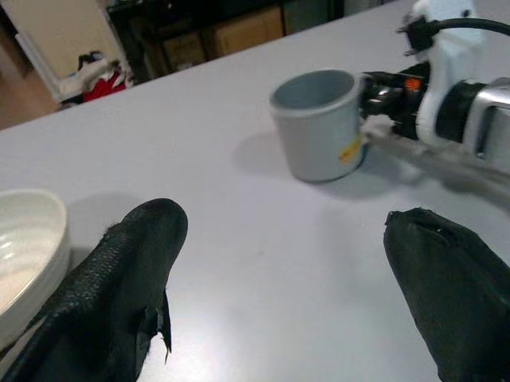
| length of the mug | 103 mm. |
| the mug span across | 73 mm. |
